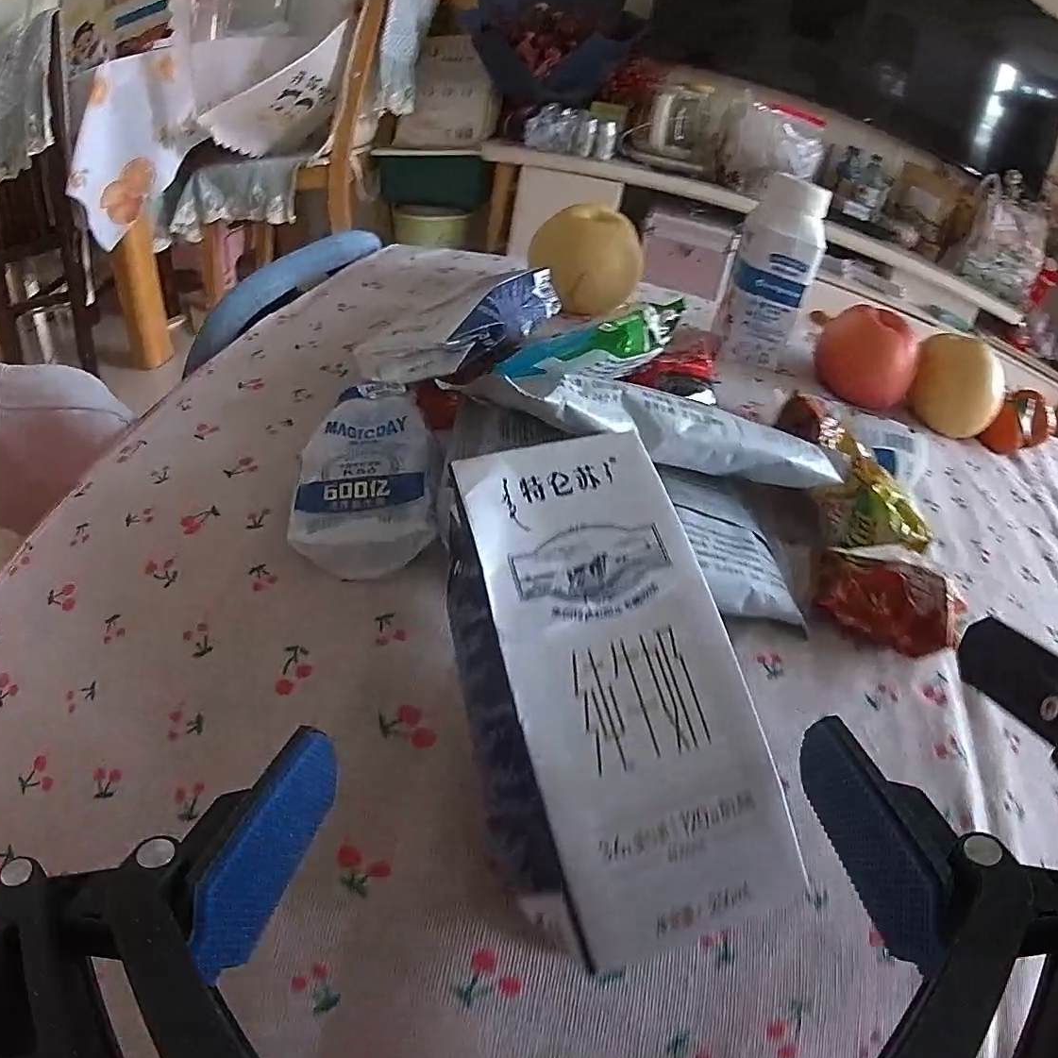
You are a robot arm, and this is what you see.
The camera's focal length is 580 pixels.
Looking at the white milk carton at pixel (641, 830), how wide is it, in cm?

6.2

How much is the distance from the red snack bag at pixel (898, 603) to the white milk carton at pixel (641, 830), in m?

0.145

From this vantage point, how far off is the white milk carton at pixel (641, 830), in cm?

11.3

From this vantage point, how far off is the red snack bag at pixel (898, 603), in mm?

196

